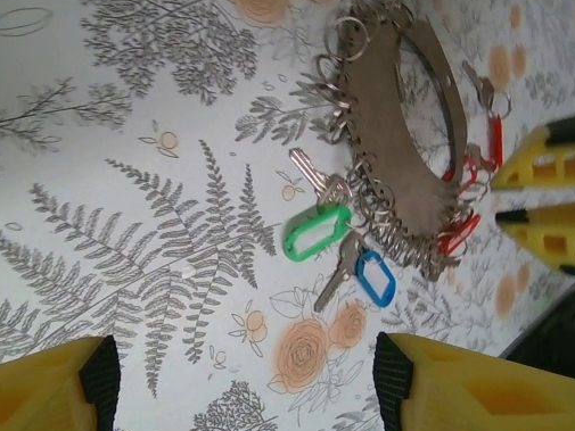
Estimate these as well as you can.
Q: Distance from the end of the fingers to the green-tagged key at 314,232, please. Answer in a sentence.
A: The green-tagged key at 314,232 sits 0.153 meters from the gripper's fingertips.
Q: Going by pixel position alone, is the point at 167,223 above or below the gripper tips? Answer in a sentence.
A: The point at 167,223 appears above the gripper tips in the picture.
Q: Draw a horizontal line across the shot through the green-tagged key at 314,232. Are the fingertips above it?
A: No.
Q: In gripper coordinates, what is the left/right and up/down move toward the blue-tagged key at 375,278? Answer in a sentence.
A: The in-plane displacement from the gripper axis to the blue-tagged key at 375,278 amounts to 0.083 meters right and 0.097 meters down.
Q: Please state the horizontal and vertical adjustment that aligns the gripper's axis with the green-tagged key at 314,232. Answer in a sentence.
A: To line the gripper up with the green-tagged key at 314,232 in its own frame, it should move 0.039 meters right and 0.053 meters down.
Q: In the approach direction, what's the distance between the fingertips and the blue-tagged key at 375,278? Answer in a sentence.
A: Along the tool axis, the blue-tagged key at 375,278 sits beyond the tool tip by 0.157 meters.
